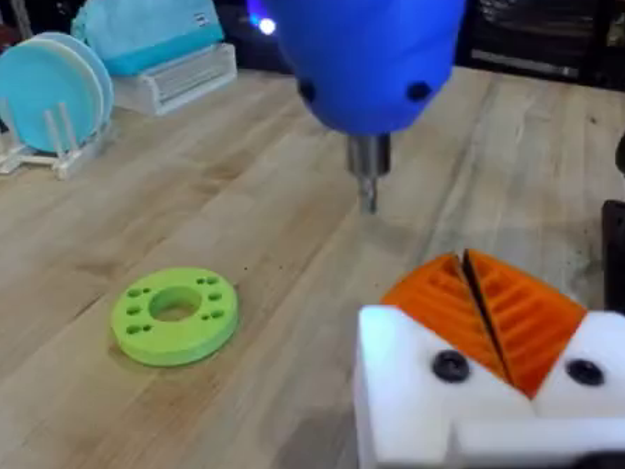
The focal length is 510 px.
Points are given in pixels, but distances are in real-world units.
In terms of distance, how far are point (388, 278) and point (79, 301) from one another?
0.832 feet

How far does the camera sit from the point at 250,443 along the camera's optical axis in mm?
317

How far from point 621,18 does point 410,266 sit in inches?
62.91

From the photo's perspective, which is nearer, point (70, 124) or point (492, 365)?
point (492, 365)

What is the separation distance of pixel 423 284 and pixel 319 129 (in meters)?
0.559

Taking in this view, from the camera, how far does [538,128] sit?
69.7 cm

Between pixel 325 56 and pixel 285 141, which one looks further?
pixel 285 141

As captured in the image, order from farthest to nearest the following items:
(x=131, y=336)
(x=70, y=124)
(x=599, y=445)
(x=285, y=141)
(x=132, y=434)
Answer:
(x=285, y=141) > (x=70, y=124) > (x=131, y=336) > (x=132, y=434) > (x=599, y=445)

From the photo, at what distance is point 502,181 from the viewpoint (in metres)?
0.577

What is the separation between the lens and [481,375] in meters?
0.114

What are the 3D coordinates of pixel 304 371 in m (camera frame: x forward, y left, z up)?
(0.361, 0.006, -0.096)

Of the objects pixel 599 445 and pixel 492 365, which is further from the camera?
pixel 492 365

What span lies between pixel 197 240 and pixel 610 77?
60.79 inches

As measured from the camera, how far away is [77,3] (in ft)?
5.969

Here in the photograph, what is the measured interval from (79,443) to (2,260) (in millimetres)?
220

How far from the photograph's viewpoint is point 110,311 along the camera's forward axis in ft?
1.350

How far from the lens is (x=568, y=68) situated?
161.4 cm

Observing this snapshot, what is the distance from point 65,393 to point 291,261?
0.200 m

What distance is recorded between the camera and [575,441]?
0.295 feet

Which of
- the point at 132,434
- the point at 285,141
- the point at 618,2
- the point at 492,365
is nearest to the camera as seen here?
the point at 492,365

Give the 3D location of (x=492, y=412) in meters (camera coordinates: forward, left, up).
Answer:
(0.104, -0.037, -0.037)

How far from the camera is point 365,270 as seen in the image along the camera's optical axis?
1.480ft

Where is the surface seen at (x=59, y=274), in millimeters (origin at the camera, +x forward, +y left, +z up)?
(447, 214, -34)
